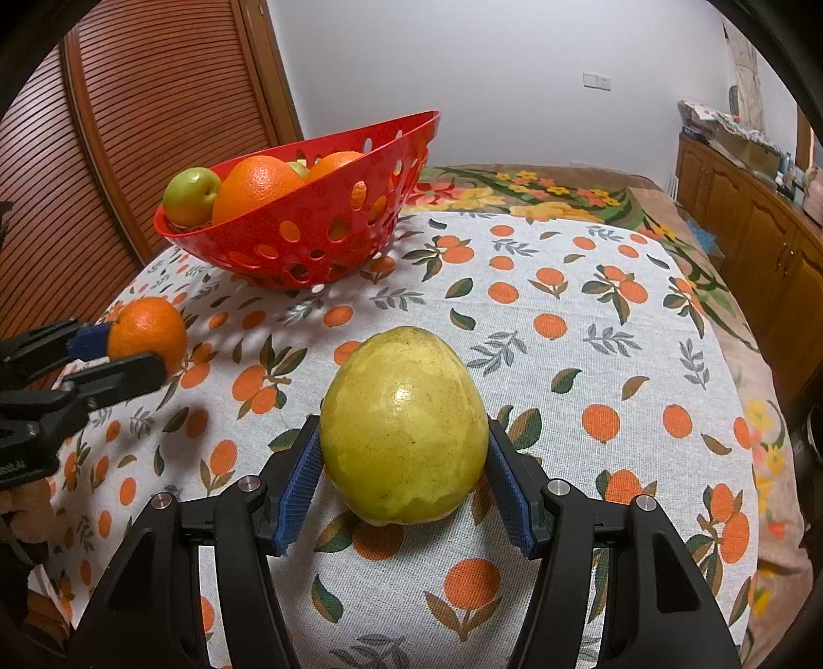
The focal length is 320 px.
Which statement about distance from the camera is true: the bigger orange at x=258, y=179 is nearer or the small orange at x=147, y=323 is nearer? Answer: The small orange is nearer
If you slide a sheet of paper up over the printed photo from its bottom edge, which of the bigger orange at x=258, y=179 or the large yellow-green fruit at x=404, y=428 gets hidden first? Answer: The large yellow-green fruit
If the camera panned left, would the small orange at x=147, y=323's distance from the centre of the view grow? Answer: No
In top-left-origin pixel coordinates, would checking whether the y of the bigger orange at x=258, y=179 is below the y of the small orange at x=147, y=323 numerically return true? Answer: Yes
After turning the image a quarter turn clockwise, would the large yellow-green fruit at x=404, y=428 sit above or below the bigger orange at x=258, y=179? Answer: Below
